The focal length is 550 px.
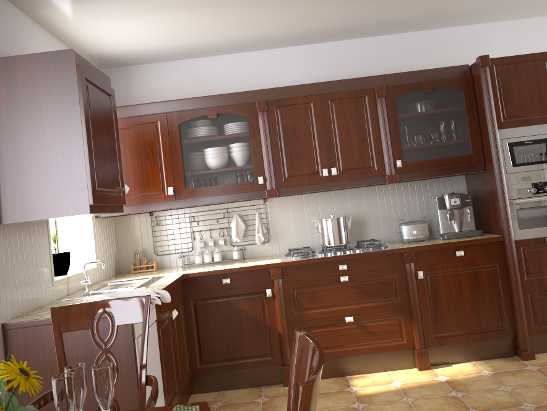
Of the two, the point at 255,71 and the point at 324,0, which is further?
the point at 255,71

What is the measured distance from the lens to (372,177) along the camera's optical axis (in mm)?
3877

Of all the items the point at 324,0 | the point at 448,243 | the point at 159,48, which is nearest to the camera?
the point at 324,0

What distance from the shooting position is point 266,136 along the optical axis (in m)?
3.84

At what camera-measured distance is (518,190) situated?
3.74 m

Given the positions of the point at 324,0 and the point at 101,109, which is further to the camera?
the point at 324,0

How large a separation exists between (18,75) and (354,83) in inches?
88.5

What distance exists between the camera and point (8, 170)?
2524 millimetres

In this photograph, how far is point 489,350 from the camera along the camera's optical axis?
3756 mm

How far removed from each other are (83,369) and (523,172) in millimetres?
3369

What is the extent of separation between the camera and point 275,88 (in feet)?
12.7

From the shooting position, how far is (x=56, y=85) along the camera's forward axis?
8.28ft

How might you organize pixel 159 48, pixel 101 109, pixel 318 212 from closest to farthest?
pixel 101 109 → pixel 159 48 → pixel 318 212

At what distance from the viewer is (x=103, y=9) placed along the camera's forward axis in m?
3.12

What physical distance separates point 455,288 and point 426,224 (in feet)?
1.64

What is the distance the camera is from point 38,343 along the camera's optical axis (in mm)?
2502

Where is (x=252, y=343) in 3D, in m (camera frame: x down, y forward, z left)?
(0.92, 3.75, 0.14)

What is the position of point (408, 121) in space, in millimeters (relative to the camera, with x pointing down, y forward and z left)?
(-598, 3860, -961)

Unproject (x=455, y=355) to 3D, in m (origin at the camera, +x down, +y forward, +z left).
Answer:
(1.00, 3.76, -1.22)

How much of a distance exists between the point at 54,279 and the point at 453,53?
3.36 metres

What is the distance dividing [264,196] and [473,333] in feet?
5.52

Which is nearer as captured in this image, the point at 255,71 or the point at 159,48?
the point at 159,48

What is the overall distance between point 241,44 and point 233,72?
0.28 metres
